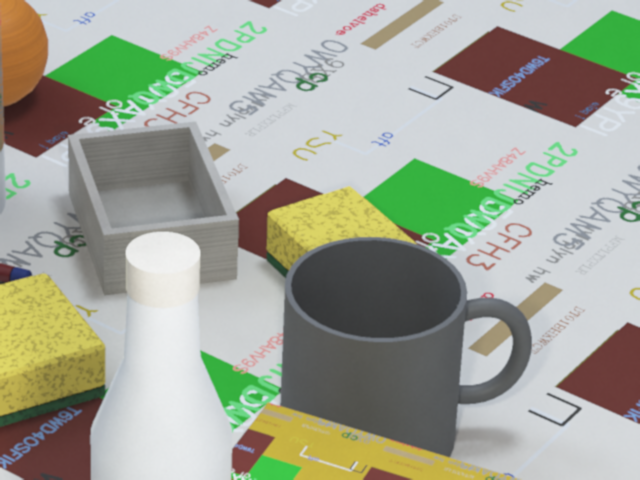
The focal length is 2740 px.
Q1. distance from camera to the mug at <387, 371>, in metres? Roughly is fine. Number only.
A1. 1.3

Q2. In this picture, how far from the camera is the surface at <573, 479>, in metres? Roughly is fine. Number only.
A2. 1.4

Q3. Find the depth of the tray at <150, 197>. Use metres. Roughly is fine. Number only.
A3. 1.6

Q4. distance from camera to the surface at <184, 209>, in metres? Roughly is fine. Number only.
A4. 1.5

